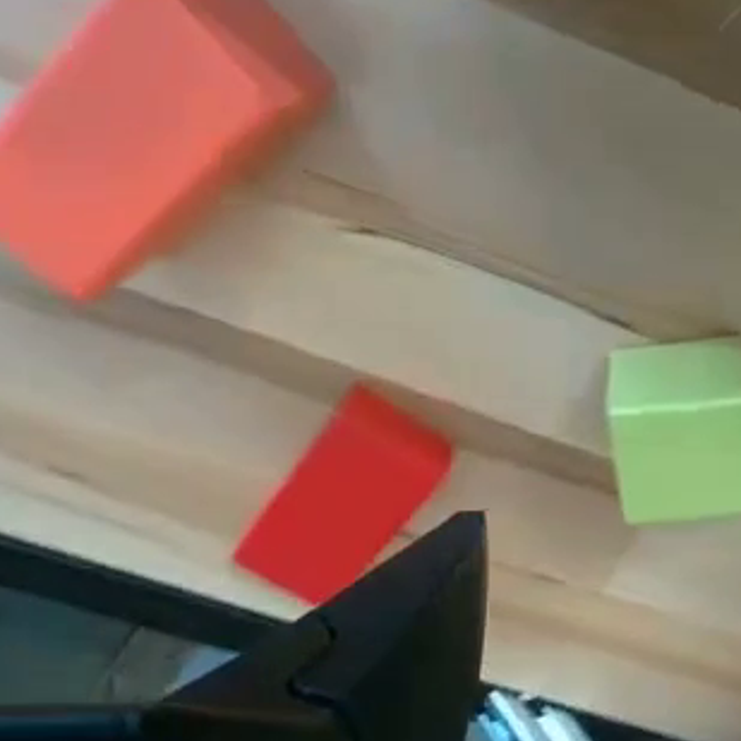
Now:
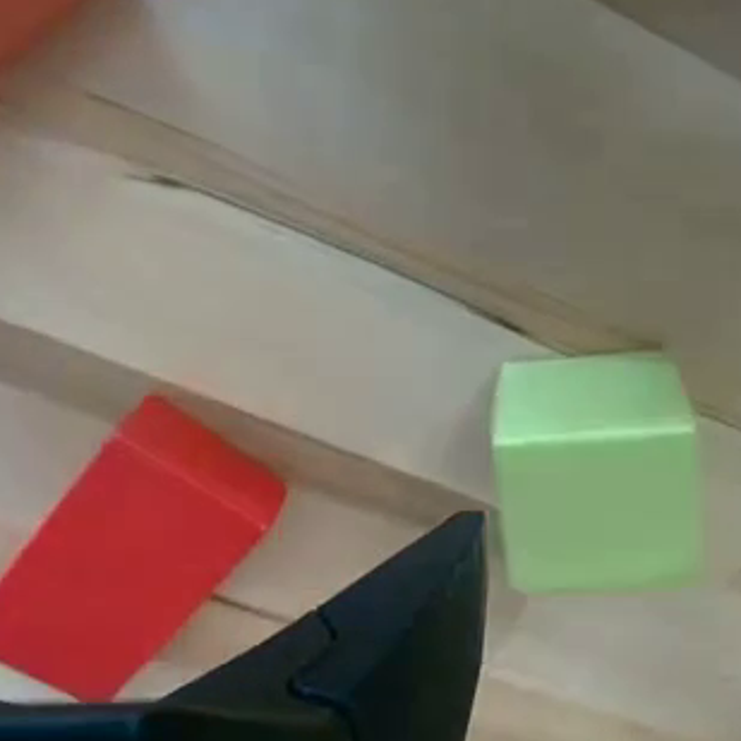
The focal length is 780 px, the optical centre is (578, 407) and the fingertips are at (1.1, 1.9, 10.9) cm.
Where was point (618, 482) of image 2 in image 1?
[699, 438]
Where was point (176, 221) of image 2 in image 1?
[372, 259]
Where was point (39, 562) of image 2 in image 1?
[283, 506]
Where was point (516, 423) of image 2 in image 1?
[623, 397]
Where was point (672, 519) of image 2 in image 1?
[740, 465]
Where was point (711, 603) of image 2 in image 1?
out of view
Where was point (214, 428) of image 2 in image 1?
[400, 406]
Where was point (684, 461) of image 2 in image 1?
out of view
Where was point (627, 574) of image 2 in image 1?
[707, 506]
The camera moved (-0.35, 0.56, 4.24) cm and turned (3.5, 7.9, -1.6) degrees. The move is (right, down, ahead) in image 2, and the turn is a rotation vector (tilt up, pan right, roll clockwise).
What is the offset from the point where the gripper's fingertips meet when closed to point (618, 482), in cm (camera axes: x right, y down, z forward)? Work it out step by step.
In image 1: (699, 438)
Lens distortion: small
Corrected for the turn = (699, 438) rotated by (-3.5, -7.9, 1.6) degrees = (589, 487)
Parallax in x = 589 - 618 = -29 px
Pixels from centre = 589 - 578 = 11 px
Depth = (focal length · move right - pixels from centre · move ahead) / parallax = (780 · (-0.35) - 11 · 4.24) / (-29) = (-273 - 46.64) / (-29) = -319.64 / (-29) = 11.0 cm
Right of the camera = (x - centre x) · depth / focal length = (618 - 578) · 11.0 / 780 = 0.6 cm
Down from the camera = (y - centre y) · depth / focal length = (482 - 407) · 11.0 / 780 = 1.1 cm
From the fingertips = (right, down, depth) - fingertips = (0.6, 1.1, 11.0) - (1.1, 1.9, 10.9) = (-0.5, -0.8, 0.1) cm
Would the fingertips close on that exact spot? yes
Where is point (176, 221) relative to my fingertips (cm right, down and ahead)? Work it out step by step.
In image 1: (372, 259)
Lens distortion: small
Corrected for the turn = (372, 259) rotated by (-3.5, -7.9, 1.6) degrees = (258, 295)
Parallax in x = 258 - 176 = 82 px
Pixels from centre = 258 - 578 = -320 px
Depth = (focal length · move right - pixels from centre · move ahead) / parallax = (780 · (-0.35) - (-320) · 4.24) / 82 = (-273 - (-1356.8)) / 82 = 1083.8 / 82 = 13.2 cm
Right of the camera = (x - centre x) · depth / focal length = (176 - 578) · 13.2 / 780 = -6.8 cm
Down from the camera = (y - centre y) · depth / focal length = (221 - 407) · 13.2 / 780 = -3.1 cm
From the fingertips = (right, down, depth) - fingertips = (-6.8, -3.1, 13.2) - (1.1, 1.9, 10.9) = (-7.9, -5.0, 2.3) cm
Would the fingertips close on that exact spot? no
